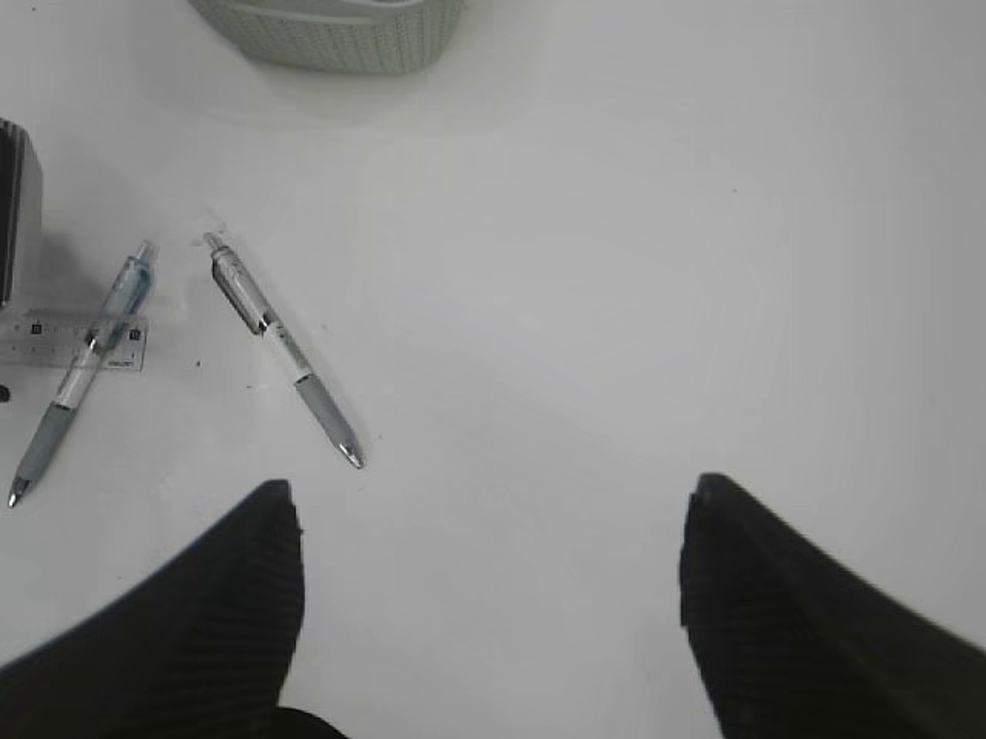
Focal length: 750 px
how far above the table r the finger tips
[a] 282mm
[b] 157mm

a

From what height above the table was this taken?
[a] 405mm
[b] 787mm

a

